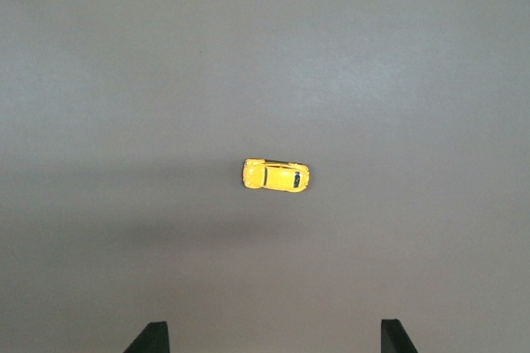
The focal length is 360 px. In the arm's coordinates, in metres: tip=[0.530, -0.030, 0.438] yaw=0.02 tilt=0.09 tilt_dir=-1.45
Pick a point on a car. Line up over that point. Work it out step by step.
Car: pixel (272, 174)
Where the gripper would land: (288, 178)
Gap right in the picture ≈ -0.025 m
Gap up in the picture ≈ 0.006 m
Picture right, in the arm's axes = (cos(yaw), sin(yaw)) = (cos(0.02), sin(0.02)) = (1.000, 0.020)
Picture up, in the arm's axes = (-sin(yaw), cos(yaw)) = (-0.020, 1.000)
Move = gap right × picture right + gap up × picture up = -0.025 × (1.000, 0.020) + 0.006 × (-0.020, 1.000) = (-0.025, 0.005) m
New position = tip + move = (0.530, -0.030) + (-0.025, 0.005) = (0.505, -0.025) m
Length of the move = √((-0.025)² + 0.005²) = 0.025 m
Lined up already (within 0.02 m)? 0.025 ≥ 0.02, so no
